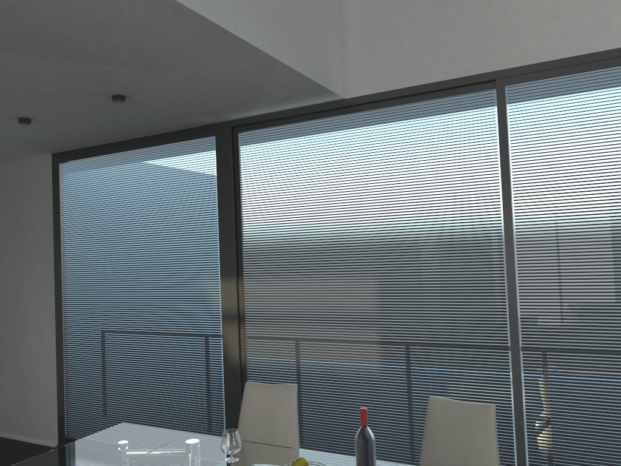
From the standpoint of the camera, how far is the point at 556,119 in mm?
3036

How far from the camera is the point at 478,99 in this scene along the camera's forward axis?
326cm

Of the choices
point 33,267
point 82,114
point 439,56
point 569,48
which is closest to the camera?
point 569,48

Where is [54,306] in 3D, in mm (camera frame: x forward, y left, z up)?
(4973, 2363, -676)

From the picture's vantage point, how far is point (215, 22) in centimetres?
239

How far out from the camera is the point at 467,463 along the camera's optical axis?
7.73 feet

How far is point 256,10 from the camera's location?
2.70 metres

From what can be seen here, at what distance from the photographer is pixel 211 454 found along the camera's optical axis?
2529 mm

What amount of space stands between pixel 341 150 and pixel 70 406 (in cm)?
340

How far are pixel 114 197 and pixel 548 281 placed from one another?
3479mm

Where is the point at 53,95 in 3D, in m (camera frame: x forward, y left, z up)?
(3.31, 1.59, 0.85)

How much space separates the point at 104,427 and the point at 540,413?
3531mm

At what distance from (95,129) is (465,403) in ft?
11.0

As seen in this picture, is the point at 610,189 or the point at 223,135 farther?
the point at 223,135

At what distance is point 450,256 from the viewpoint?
3.29m

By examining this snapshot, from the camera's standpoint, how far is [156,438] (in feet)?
9.14

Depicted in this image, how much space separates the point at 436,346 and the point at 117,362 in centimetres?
278

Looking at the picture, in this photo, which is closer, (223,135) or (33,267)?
(223,135)

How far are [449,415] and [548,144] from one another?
163cm

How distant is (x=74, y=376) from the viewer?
15.9ft

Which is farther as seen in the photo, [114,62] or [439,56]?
[439,56]

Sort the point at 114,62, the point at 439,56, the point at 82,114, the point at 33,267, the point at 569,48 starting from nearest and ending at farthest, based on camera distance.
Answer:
the point at 114,62 < the point at 569,48 < the point at 439,56 < the point at 82,114 < the point at 33,267

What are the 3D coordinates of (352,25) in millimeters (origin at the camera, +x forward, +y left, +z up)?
(3627, -284, 1401)
